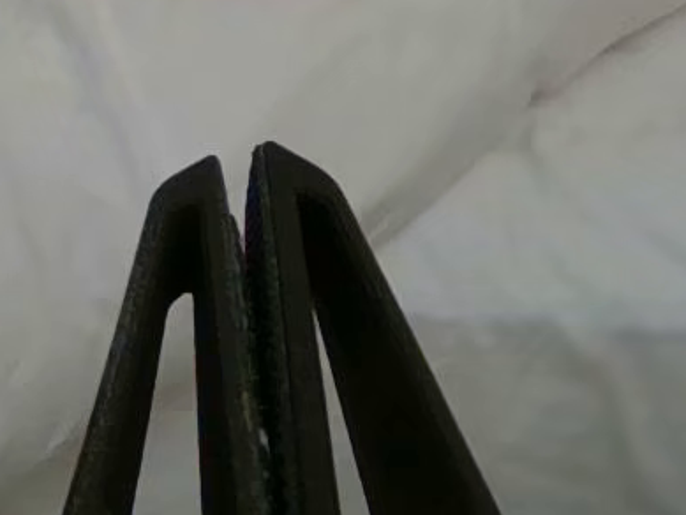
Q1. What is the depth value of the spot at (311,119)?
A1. 54.1 centimetres.

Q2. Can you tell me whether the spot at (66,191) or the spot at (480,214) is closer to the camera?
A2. The spot at (66,191).

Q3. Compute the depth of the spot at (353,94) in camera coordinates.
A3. 56.0 centimetres.

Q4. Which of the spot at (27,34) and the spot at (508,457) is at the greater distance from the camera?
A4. The spot at (508,457).

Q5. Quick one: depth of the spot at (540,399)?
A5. 59.5 centimetres.

